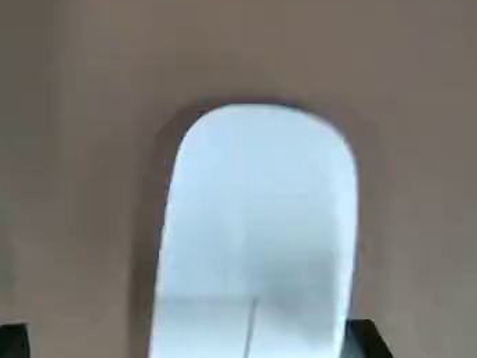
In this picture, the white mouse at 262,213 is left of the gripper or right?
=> The white mouse at 262,213? right.
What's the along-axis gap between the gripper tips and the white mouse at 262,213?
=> Close to 13 millimeters.
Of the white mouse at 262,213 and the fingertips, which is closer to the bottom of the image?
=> The fingertips are closer to the bottom edge than the white mouse at 262,213.
